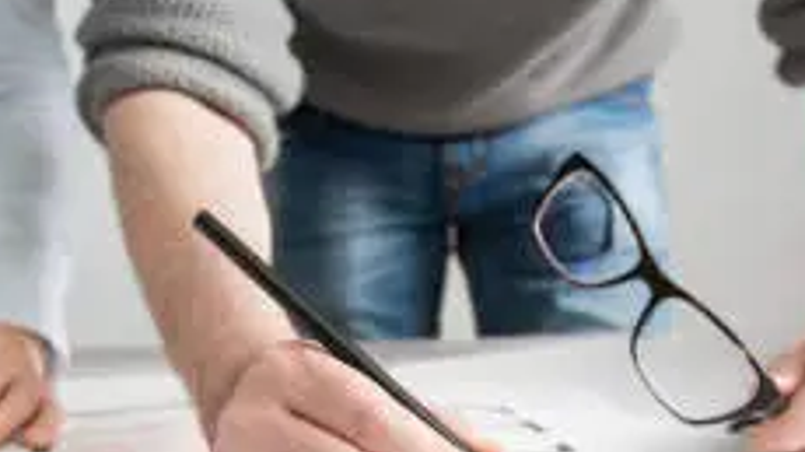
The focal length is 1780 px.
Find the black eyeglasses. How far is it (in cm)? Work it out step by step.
Position in the image: (670, 313)
Opposite edges: (551, 183), (750, 425)
Span in the image = sqrt((750 - 551)**2 + (425 - 183)**2) = 313 px
Real span ~ 11.9 cm
Distance = focal length * real span / span in the image = 1780 * 11.9 / 313 = 67.7 cm
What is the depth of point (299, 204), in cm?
92.9
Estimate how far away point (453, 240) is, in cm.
94.6
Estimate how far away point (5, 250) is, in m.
0.743
